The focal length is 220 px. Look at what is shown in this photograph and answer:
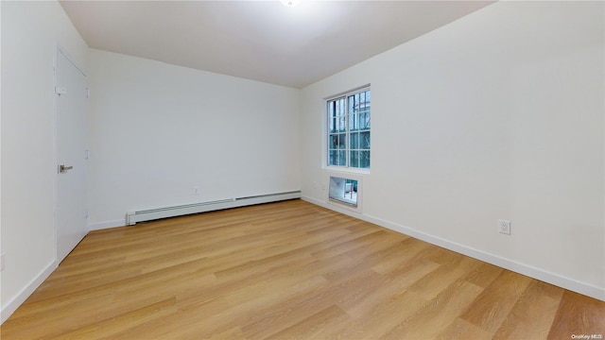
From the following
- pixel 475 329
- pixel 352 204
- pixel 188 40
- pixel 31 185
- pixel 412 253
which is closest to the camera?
pixel 475 329

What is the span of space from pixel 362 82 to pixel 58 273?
4.04 metres

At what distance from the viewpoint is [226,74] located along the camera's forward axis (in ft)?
13.1

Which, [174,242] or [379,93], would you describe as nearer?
[174,242]

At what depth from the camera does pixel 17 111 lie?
1.55 metres

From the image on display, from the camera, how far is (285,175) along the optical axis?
483 centimetres

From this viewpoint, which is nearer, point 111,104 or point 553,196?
point 553,196

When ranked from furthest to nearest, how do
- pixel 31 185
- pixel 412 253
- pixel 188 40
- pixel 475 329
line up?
pixel 188 40
pixel 412 253
pixel 31 185
pixel 475 329

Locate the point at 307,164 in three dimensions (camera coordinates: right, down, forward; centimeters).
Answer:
(11, -11, 481)

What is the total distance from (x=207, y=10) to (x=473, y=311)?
3301mm

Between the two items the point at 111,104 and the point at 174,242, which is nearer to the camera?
the point at 174,242

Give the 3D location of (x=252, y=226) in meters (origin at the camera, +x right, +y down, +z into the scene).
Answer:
(-0.71, 0.80, 3.20)

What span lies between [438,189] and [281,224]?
2.07 m

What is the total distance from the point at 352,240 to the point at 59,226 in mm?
2956

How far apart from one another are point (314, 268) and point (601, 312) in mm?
1953

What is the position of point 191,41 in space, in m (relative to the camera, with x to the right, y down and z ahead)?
(-1.38, -1.61, 2.79)

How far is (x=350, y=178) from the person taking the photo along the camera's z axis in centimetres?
374

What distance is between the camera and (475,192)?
7.39 feet

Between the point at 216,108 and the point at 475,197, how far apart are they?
393 cm

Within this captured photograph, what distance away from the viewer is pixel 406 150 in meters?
2.86

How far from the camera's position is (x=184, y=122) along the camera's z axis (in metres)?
3.68

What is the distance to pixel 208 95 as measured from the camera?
3.87 metres

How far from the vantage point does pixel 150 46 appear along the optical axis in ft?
9.64
